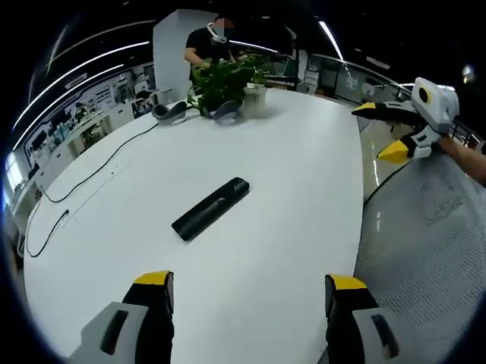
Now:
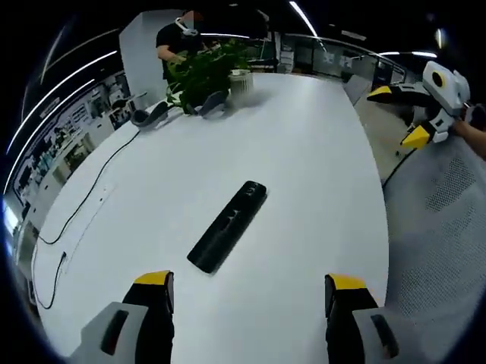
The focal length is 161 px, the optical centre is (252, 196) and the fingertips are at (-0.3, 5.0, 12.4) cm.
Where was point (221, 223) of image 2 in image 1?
[205, 205]
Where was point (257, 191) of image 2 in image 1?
[241, 186]
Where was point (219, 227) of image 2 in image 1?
[202, 208]
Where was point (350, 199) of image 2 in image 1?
[327, 206]
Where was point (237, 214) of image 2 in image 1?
[219, 201]
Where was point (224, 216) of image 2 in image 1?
[209, 200]
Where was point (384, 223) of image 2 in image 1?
[357, 233]
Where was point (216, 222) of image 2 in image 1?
[201, 203]
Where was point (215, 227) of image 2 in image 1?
[199, 207]
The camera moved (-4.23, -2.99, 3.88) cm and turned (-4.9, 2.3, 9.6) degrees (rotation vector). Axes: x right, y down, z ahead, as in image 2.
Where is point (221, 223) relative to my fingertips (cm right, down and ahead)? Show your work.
Match in image 1: (205, 205)
Lens distortion: small
Without the rotation = (205, 205) rotated by (4.9, -2.3, -9.6) degrees = (199, 200)
Disparity in y = 200 − 223 = -23 px
Pixels from centre = 200 − 196 = 4 px
Depth = (focal length × move down − pixels from centre × move ahead) / disparity = (161 × (-2.99) − 4 × 3.88) / (-23) = (-481.39 − 15.52) / (-23) = -496.91 / (-23) = 21.6 cm
Right of the camera ≈ -4.3 cm
Down from the camera ≈ 3.7 cm
Offset = (right, down, depth) − fingertips = (-4.3, 3.7, 21.6) − (-0.3, 5.0, 12.4) = (-4.0, -1.3, 9.2) cm
Would the fingertips close on that exact spot? no
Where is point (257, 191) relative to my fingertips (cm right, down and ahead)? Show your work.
Match in image 1: (241, 186)
Lens distortion: small
Without the rotation = (241, 186) rotated by (4.9, -2.3, -9.6) degrees = (232, 175)
Disparity in x = 232 − 257 = -25 px
Pixels from centre = 232 − 252 = -20 px
Depth = (focal length × move right − pixels from centre × move ahead) / disparity = (161 × (-4.23) − (-20) × 3.88) / (-25) = (-681.03 − (-77.6)) / (-25) = -603.43 / (-25) = 24.1 cm
Right of the camera = (x − centre x) × depth / focal length = (257 − 252) × 24.1 / 161 = 0.7 cm
Down from the camera = (y − centre y) × depth / focal length = (191 − 196) × 24.1 / 161 = -0.7 cm
Offset = (right, down, depth) − fingertips = (0.7, -0.7, 24.1) − (-0.3, 5.0, 12.4) = (1.0, -5.7, 11.7) cm
Would the fingertips close on that exact spot? no
